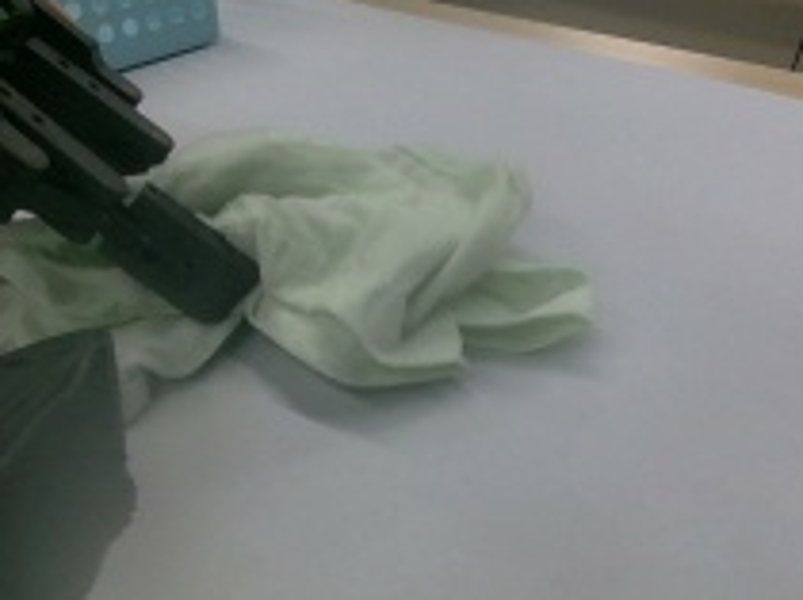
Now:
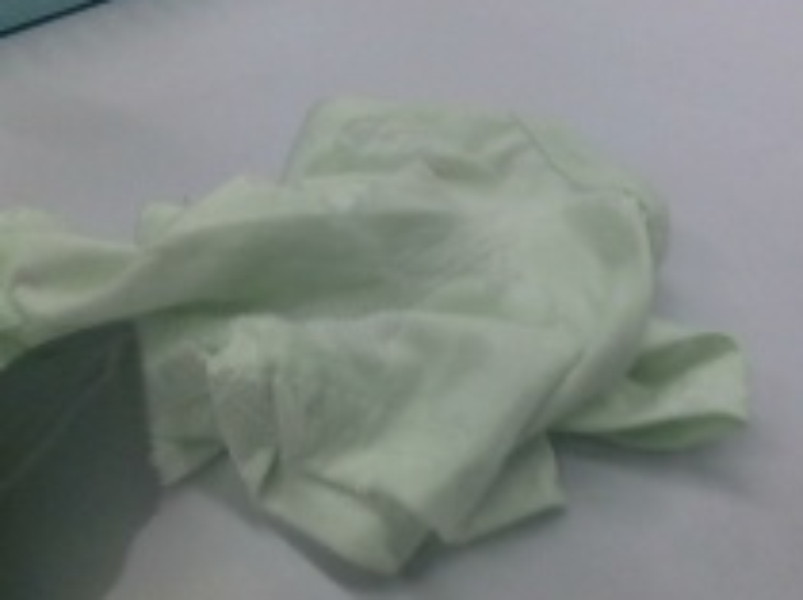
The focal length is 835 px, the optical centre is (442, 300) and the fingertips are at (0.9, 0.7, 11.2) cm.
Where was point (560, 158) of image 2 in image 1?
[436, 163]
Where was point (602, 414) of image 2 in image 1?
[487, 316]
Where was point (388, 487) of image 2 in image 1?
[326, 306]
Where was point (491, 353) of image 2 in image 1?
[401, 219]
